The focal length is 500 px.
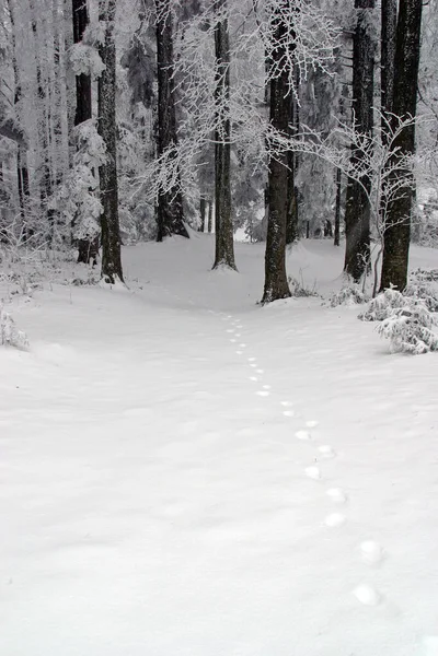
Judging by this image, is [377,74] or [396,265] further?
[377,74]

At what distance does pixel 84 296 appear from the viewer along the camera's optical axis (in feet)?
31.1

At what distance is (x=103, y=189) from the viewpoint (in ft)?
35.8

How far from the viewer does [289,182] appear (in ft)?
55.6

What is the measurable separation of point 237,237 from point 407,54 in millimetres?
36871

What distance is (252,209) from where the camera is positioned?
28.5 meters

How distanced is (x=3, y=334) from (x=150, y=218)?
73.4 ft

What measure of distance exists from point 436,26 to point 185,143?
28.4ft

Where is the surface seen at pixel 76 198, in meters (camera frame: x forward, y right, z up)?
(12.51, -3.59, 3.26)

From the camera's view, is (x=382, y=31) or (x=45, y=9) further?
(x=45, y=9)

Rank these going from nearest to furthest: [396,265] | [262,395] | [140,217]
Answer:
[262,395] → [396,265] → [140,217]

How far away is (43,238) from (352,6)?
36.4 feet

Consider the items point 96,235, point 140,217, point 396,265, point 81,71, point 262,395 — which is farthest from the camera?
point 140,217

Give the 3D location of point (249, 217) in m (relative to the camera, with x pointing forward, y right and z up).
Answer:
(29.30, 1.77, 6.53)

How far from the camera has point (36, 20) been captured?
1717cm

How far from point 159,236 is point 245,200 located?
457 inches

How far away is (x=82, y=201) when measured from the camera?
12.5 meters

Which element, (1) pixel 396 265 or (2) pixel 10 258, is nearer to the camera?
(1) pixel 396 265

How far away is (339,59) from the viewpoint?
18.8 meters

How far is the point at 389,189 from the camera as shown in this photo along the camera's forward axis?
29.4 feet

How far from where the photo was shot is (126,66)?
2062cm

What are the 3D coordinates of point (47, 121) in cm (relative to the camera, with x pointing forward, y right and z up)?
(1870, -643, 775)

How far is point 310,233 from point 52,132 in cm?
1959
